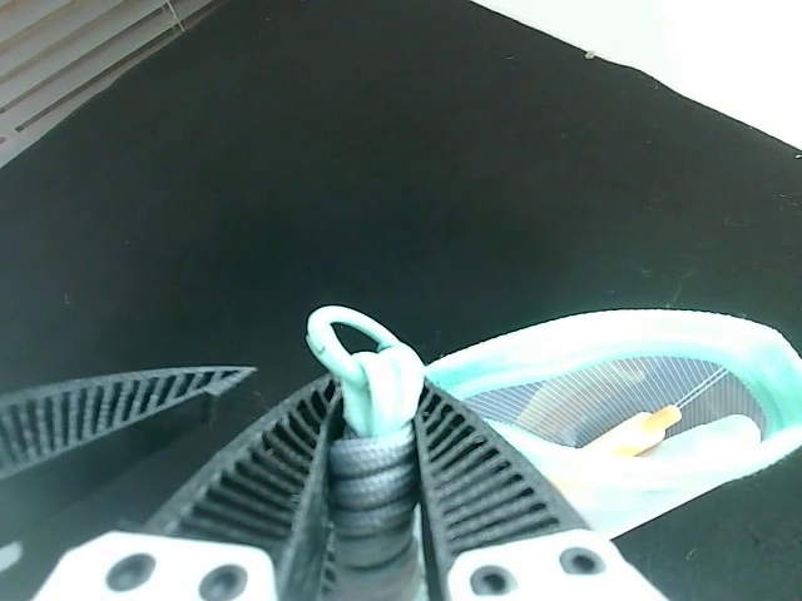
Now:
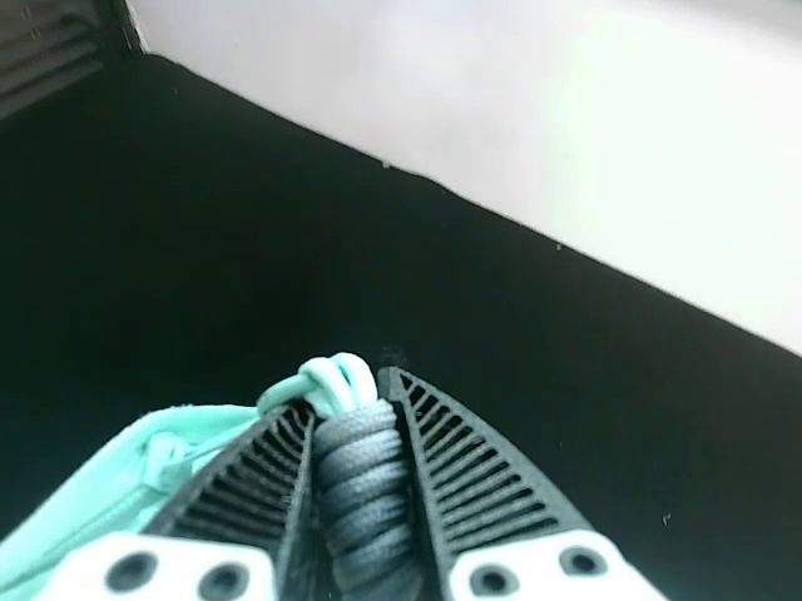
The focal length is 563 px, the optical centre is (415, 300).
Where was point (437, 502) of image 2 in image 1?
on the gripper
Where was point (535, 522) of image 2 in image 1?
on the gripper
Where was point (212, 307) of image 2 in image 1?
[534, 188]
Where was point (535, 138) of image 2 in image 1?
out of view
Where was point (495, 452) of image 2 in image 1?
on the gripper
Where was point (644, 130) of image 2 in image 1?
out of view
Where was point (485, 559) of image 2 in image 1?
on the gripper
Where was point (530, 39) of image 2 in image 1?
out of view
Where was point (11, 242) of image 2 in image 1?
[354, 90]
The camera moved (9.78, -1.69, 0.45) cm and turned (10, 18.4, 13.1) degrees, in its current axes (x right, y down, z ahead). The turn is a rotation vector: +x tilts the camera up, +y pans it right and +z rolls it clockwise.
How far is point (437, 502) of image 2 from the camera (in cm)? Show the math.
Match in image 1: it moves with the camera, so can't triangulate
Depth ≈ 8.9 cm
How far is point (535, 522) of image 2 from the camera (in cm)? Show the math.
Match in image 1: it moves with the camera, so can't triangulate
Depth ≈ 8.3 cm
